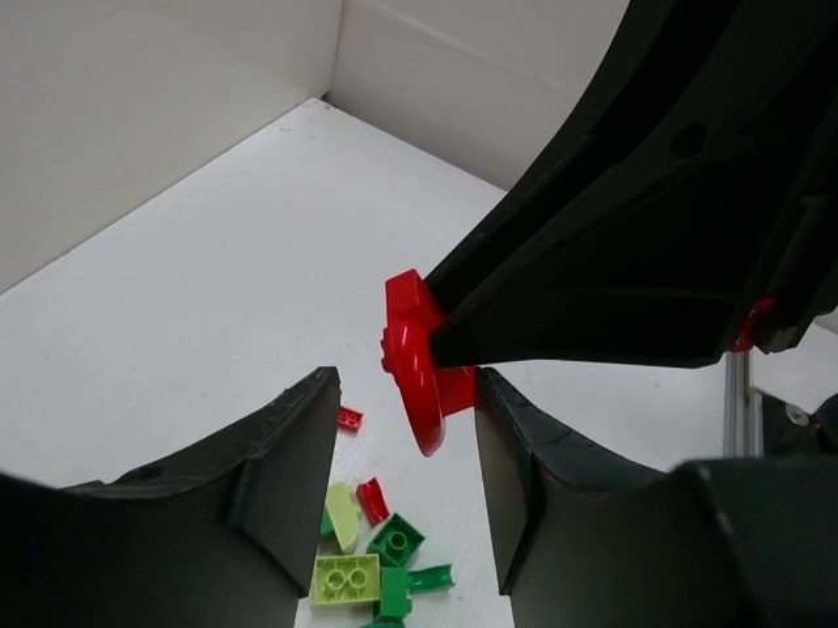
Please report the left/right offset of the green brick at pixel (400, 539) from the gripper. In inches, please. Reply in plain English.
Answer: The TCP must translate sideways to align with the green brick at pixel (400, 539), by 0.5 inches to the left.
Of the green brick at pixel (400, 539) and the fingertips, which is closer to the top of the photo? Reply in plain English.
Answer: The fingertips are closer to the top edge than the green brick at pixel (400, 539).
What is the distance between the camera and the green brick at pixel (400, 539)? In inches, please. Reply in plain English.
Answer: The distance from the camera to the green brick at pixel (400, 539) is 15.8 inches.
